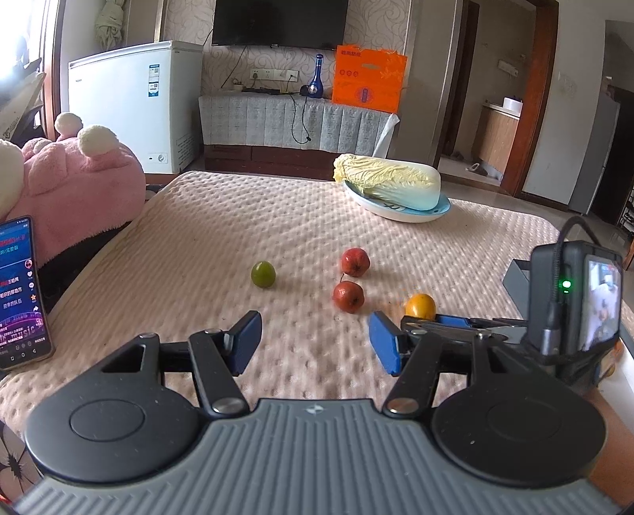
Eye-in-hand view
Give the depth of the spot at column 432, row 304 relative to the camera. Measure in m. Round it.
Approximately 0.29m.
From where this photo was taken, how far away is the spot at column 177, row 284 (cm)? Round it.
Approximately 30cm.
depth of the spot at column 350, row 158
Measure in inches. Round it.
Approximately 20in.
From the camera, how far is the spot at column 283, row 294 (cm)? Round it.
Approximately 31cm.
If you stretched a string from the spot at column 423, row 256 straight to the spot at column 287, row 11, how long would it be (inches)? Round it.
Approximately 78in.
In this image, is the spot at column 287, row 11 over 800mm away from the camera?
Yep.
